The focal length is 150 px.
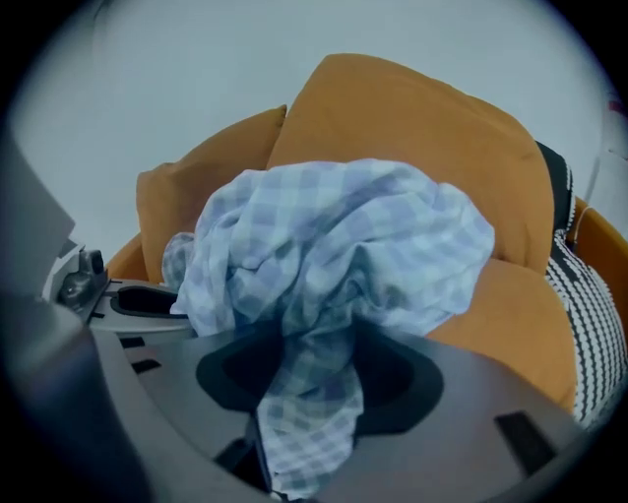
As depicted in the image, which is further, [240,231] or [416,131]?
[416,131]

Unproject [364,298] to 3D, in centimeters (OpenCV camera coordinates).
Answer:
(3.0, 2.8, 8.3)

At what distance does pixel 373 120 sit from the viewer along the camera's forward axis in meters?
0.130

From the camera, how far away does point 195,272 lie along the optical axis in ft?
0.322

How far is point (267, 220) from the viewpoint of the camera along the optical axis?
0.091 metres

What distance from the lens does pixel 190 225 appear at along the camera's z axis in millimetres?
263

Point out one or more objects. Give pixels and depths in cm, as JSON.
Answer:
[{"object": "shirt", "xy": [344, 245], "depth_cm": 8.3}]

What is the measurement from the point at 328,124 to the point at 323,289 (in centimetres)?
18.8

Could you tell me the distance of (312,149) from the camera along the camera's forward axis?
150 mm

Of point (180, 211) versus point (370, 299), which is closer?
point (370, 299)

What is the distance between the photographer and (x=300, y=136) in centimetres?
15.2

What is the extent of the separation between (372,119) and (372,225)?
15.0cm

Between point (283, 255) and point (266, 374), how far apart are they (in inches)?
2.90

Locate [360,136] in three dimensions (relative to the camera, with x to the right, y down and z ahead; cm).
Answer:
(5.0, -12.6, 13.4)

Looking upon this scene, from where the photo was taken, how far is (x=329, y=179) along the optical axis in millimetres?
88

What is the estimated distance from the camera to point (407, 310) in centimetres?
7.5

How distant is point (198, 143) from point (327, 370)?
728 mm

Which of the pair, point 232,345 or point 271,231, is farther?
point 271,231
